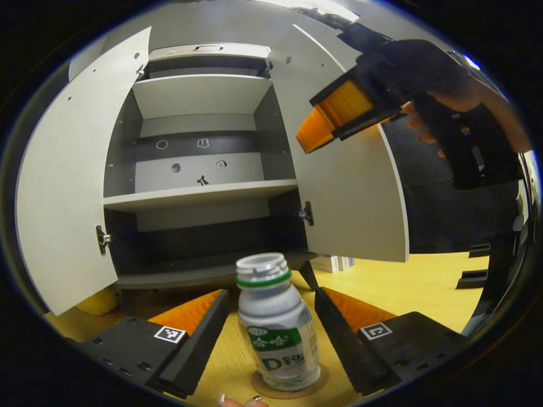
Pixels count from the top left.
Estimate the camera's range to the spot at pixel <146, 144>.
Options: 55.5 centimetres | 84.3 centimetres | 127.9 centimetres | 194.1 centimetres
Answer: 55.5 centimetres
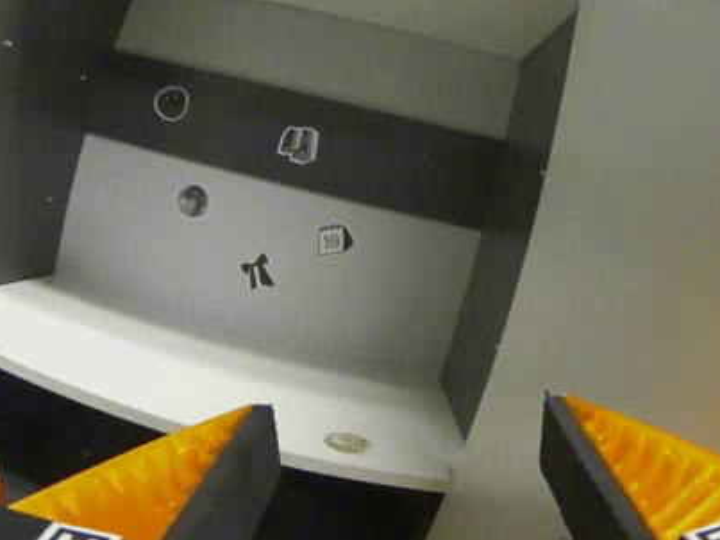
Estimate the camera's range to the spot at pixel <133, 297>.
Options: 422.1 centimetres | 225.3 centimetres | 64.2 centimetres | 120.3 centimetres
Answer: 64.2 centimetres
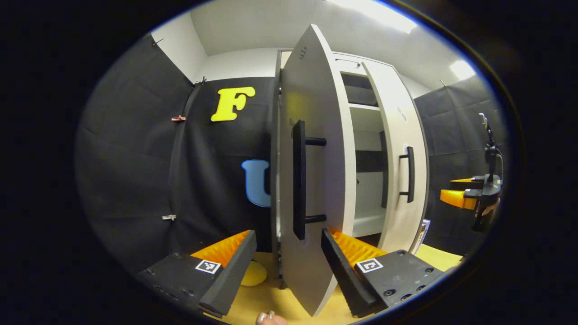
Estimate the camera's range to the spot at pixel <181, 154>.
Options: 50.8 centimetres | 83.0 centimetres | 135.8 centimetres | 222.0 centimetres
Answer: 83.0 centimetres
